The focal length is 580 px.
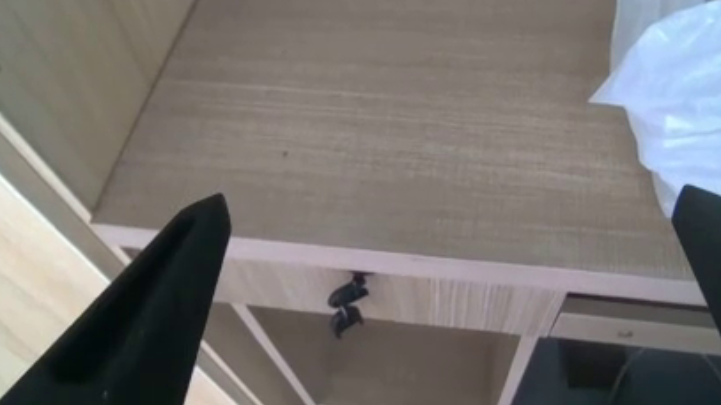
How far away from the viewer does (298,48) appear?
436 mm

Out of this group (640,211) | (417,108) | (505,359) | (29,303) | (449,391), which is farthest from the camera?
(449,391)

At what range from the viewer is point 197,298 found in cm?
11.1

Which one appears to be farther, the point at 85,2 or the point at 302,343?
the point at 302,343

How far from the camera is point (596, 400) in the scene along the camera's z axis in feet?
2.889

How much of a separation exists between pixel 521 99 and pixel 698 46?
136 mm

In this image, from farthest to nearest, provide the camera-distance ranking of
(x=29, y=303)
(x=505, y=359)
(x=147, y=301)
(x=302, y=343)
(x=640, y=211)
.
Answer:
(x=302, y=343)
(x=505, y=359)
(x=29, y=303)
(x=640, y=211)
(x=147, y=301)

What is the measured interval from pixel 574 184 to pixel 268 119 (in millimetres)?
204

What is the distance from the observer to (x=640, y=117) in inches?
10.95

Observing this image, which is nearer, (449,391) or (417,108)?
(417,108)

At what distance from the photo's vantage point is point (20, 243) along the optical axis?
14.50 inches

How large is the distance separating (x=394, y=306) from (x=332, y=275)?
0.064 m

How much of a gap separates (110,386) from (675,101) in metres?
0.267

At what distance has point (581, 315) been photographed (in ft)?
1.293

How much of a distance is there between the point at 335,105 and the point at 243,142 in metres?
0.067

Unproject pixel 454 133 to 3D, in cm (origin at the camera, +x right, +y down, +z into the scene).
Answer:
(6.1, -4.4, 37.6)

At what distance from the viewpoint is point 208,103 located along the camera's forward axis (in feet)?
1.345

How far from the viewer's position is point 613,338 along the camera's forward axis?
1.387 ft

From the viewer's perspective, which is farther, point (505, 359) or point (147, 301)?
point (505, 359)

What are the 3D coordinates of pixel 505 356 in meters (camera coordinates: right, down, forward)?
(0.156, 0.165, 0.600)

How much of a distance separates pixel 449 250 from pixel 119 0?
0.262 meters

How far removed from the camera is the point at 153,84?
422 mm

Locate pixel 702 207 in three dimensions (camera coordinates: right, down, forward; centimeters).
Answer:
(6.9, 0.1, 11.2)
